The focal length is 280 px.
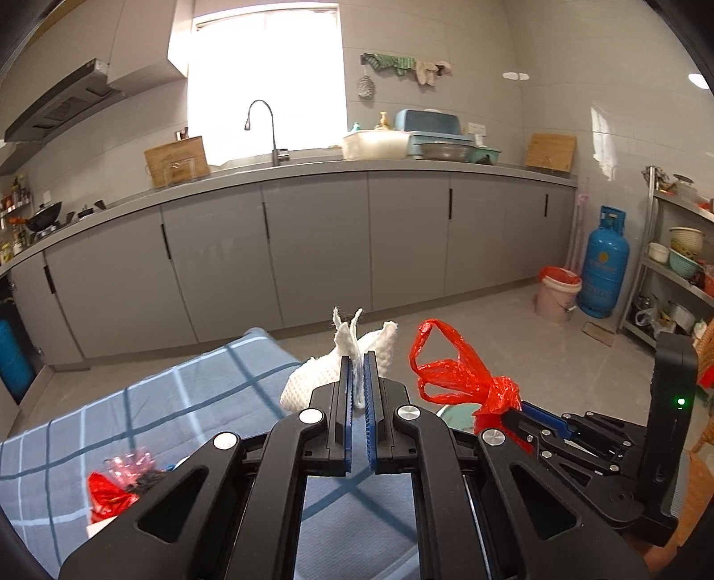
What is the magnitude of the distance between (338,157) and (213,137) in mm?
739

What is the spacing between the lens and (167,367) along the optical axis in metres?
1.06

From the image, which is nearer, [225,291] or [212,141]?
[225,291]

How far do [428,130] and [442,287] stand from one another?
35.34 inches

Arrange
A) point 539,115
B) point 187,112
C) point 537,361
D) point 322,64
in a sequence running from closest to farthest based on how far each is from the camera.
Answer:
point 537,361 < point 187,112 < point 322,64 < point 539,115

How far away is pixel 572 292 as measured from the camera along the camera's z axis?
1.09 metres

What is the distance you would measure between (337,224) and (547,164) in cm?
170.3

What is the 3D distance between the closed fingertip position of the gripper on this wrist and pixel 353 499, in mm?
179

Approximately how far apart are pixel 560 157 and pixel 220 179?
212.5 cm

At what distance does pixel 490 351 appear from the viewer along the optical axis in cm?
110.6

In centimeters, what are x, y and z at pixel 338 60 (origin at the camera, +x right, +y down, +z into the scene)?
(-8.9, -138.8, 120.6)

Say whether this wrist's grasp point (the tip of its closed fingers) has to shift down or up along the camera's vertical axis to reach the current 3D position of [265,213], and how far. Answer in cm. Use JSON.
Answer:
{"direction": "up", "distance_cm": 34.1}

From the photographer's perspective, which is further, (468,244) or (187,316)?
(468,244)

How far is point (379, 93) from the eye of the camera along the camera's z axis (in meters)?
1.36

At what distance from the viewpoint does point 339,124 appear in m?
1.40

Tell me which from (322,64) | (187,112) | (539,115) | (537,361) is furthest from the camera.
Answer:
(539,115)

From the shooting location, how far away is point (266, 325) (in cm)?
119.2

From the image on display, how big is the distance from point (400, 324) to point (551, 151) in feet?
5.71

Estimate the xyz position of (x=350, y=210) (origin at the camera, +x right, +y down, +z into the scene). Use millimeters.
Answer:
(-11, -333, 1081)

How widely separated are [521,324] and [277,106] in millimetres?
1794

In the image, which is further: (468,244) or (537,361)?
(468,244)

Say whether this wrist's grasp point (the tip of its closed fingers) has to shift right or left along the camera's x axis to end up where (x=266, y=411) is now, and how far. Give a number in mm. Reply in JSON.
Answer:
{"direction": "left", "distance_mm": 110}

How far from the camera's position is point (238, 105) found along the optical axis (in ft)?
3.88

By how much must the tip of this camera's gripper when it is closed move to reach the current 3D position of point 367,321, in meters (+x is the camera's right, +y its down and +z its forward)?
(0.067, 0.105, 1.216)

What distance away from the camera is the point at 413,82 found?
136.7cm

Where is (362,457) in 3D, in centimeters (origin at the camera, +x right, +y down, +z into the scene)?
(0.9, 17.3, 25.2)

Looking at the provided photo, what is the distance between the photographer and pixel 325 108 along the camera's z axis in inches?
52.49
